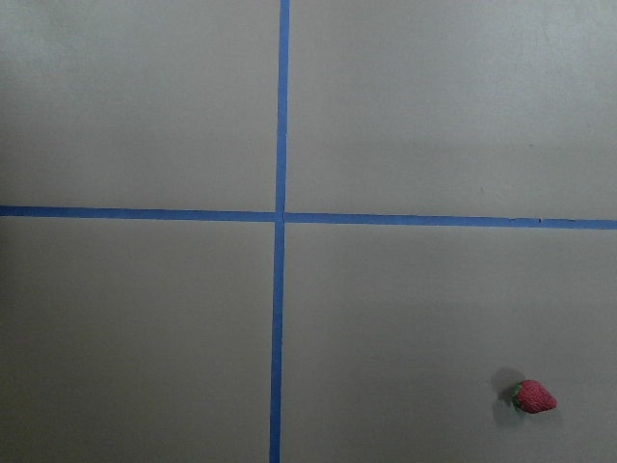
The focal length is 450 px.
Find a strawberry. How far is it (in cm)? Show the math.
Position in the image: (532, 399)
Opposite edges: (521, 410), (544, 388)
Apparent size = √((544 - 521)² + (410 - 388)²) = 32 px
True size ≈ 3.0 cm
Depth = focal length × true size / apparent size = 450 × 3.0 / 32 = 42.2 cm
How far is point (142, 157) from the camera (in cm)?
44.5
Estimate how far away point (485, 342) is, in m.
0.44
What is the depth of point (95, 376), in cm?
42.4
